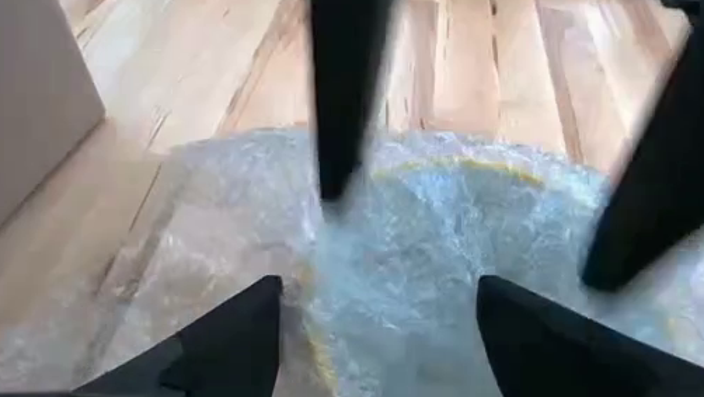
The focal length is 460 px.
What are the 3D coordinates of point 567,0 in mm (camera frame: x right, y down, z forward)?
(202, -185, 434)

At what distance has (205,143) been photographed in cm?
26.8

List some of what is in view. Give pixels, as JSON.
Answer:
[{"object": "mug", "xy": [453, 261]}]

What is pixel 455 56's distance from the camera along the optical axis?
0.353 m

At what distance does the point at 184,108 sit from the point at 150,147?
0.124ft

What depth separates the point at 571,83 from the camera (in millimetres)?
346

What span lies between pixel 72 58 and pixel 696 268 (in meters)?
0.348

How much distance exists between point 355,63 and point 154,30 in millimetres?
304

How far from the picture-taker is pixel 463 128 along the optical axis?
30.1cm

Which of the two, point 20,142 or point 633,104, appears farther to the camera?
point 633,104

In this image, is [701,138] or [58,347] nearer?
[701,138]

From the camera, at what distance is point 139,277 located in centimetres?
20.9

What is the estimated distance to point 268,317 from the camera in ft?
0.283

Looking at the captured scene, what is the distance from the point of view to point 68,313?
0.640 ft

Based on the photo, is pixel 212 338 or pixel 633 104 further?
pixel 633 104

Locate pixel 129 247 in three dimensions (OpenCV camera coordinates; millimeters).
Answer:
(-109, 24, 219)

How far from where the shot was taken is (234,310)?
8.1 cm

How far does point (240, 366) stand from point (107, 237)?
0.599 ft
